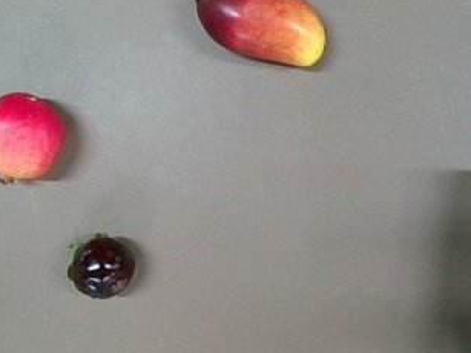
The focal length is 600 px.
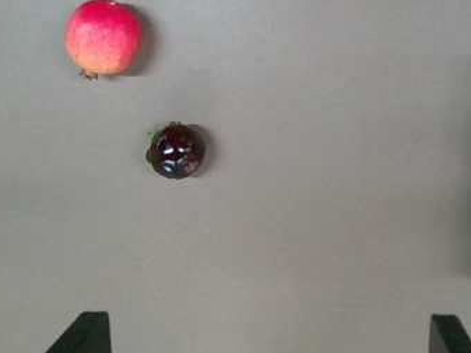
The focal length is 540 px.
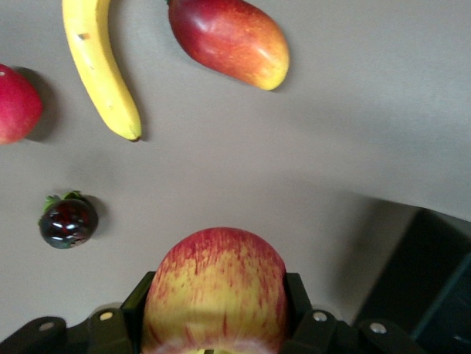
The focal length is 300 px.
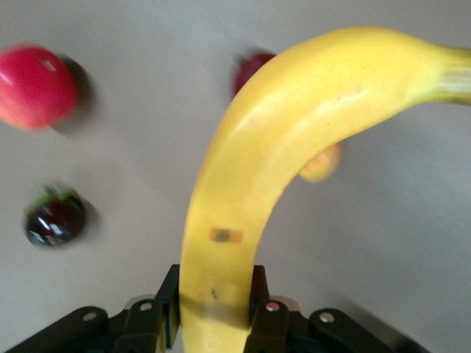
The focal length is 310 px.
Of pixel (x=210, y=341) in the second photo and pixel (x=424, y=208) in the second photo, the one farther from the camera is pixel (x=210, y=341) in the second photo.
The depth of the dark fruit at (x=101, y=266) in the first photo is 56.4 centimeters.
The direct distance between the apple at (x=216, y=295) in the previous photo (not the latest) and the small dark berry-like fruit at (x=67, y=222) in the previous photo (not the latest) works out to 28.8 centimeters.
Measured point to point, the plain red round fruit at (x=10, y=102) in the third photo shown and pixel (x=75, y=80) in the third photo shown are 6.6 centimeters apart.
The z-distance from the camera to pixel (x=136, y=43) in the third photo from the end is 58.3 centimeters.
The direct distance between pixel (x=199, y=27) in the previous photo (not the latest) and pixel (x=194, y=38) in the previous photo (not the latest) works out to 1.0 centimeters.
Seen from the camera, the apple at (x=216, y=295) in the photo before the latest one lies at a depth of 11.3 centimeters.
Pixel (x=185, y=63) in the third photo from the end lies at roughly 61.3 centimeters from the camera.
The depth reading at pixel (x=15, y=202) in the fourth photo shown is 38.2 centimeters.
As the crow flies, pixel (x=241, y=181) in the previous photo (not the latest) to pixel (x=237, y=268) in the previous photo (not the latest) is 23.2 centimeters.
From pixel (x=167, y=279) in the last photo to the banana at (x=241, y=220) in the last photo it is 5.5 centimeters.
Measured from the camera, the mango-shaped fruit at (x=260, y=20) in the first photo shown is 53.3 centimeters away.
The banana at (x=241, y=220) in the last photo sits 11.4 centimeters from the camera.
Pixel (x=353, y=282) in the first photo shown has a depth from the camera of 59.4 centimeters.
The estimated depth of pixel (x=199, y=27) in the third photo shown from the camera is 25.1 centimeters.
